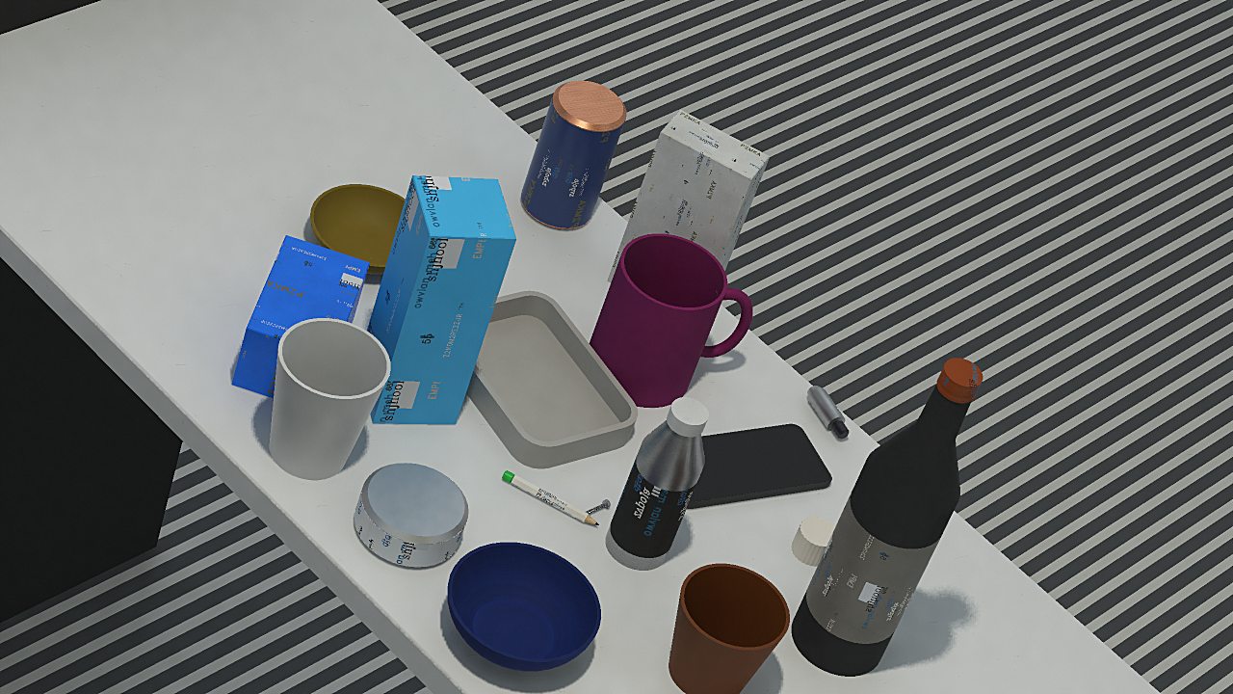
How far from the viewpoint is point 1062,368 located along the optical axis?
4.23 m

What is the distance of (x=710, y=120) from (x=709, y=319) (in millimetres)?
1855

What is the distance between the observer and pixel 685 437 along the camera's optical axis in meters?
2.41

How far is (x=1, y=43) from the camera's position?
108.27 inches

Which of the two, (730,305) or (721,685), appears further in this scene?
(730,305)

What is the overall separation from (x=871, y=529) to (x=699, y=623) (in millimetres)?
163

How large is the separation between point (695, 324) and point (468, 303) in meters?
0.21

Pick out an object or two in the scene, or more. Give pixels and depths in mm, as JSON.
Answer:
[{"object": "bottle", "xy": [886, 534], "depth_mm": 2364}, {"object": "bowl", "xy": [522, 606], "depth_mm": 2426}]

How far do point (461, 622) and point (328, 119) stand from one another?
0.62 m

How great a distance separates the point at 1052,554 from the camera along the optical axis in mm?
3957

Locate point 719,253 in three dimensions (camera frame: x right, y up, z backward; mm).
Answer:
(87, 79, -2667)

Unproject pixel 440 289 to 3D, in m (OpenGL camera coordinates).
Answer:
(-0.136, 0.044, -2.441)

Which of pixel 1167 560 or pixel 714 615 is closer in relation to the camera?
pixel 714 615

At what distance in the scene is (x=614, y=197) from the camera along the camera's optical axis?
4.24 m

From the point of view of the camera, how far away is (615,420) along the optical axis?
2.61 meters

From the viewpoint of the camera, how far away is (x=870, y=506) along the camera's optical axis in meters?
2.36

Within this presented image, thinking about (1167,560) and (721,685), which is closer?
(721,685)

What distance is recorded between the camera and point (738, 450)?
2.61 metres
